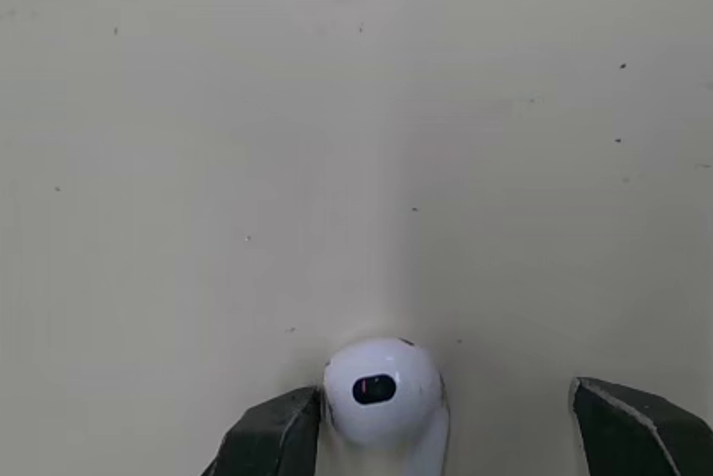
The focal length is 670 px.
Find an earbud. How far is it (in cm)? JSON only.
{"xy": [384, 383], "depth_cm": 10.0}
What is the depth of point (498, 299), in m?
0.10
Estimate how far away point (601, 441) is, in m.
0.10
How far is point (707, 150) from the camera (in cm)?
10.1
